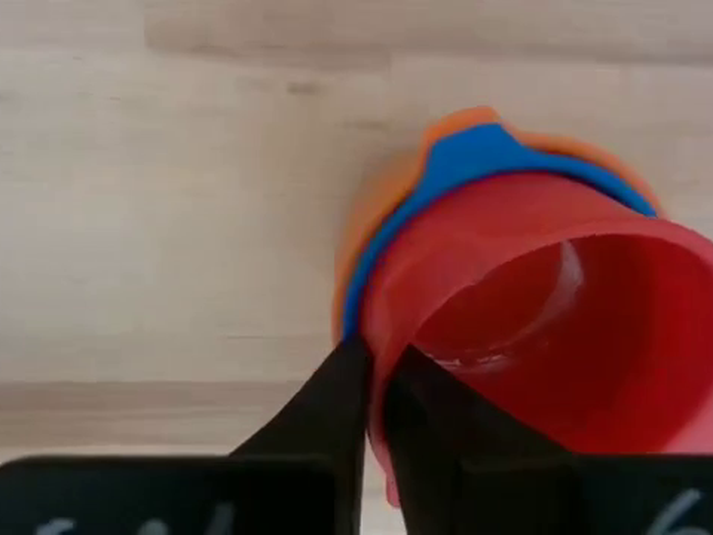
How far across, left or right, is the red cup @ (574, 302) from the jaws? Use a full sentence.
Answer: To line the gripper up with the red cup, it needs to move 5.9 cm to the right.
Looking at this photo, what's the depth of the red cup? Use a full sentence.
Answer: The red cup sits 13.6 cm from the camera.
